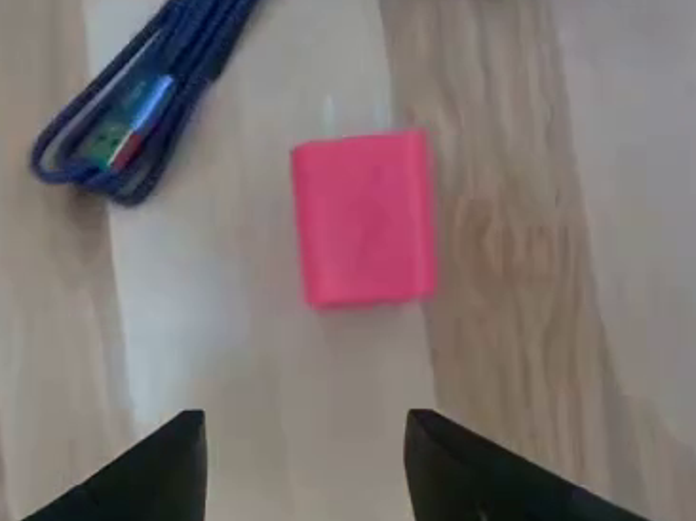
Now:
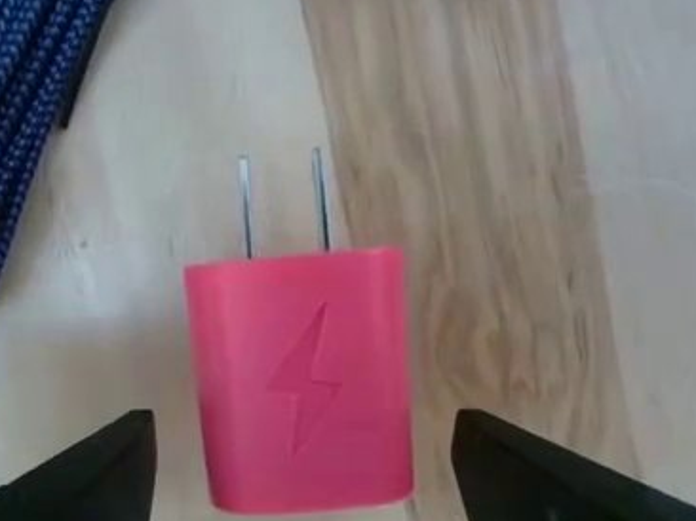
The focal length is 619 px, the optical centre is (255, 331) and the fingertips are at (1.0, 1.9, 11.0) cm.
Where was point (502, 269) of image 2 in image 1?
[509, 190]
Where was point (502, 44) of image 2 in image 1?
[515, 39]
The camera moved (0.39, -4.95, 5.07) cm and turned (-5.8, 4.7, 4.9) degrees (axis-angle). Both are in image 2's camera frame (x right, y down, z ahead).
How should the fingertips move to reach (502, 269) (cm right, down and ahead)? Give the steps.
Same point in image 1: (509, 190)
Lens distortion: small
Without the rotation = (509, 190) rotated by (5.8, -4.7, -4.9) degrees = (443, 108)
Disparity in y = 108 − 269 = -161 px
Pixels from centre = 108 − 331 = -223 px
Depth = (focal length × move down − pixels from centre × move ahead) / disparity = (619 × (-4.95) − (-223) × 5.07) / (-161) = (-3064.05 − (-1130.61)) / (-161) = -1933.44 / (-161) = 12.0 cm
Right of the camera = (x − centre x) × depth / focal length = (502 − 255) × 12.0 / 619 = 4.8 cm
Down from the camera = (y − centre y) × depth / focal length = (269 − 331) × 12.0 / 619 = -1.2 cm
From the fingertips = (right, down, depth) − fingertips = (4.8, -1.2, 12.0) − (1.0, 1.9, 11.0) = (3.8, -3.1, 1.0) cm
Between the fingers? no
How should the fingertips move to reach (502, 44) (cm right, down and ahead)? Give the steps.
Same point in image 1: (515, 39)
Lens distortion: small
Without the rotation = (515, 39) rotated by (5.8, -4.7, -4.9) degrees = (441, -52)
Disparity in y = -52 − 44 = -96 px
Pixels from centre = -52 − 331 = -383 px
Depth = (focal length × move down − pixels from centre × move ahead) / disparity = (619 × (-4.95) − (-383) × 5.07) / (-96) = (-3064.05 − (-1941.81)) / (-96) = -1122.24 / (-96) = 11.7 cm
Right of the camera = (x − centre x) × depth / focal length = (502 − 255) × 11.7 / 619 = 4.7 cm
Down from the camera = (y − centre y) × depth / focal length = (44 − 331) × 11.7 / 619 = -5.4 cm
From the fingertips = (right, down, depth) − fingertips = (4.7, -5.4, 11.7) − (1.0, 1.9, 11.0) = (3.7, -7.3, 0.7) cm
Between the fingers? no
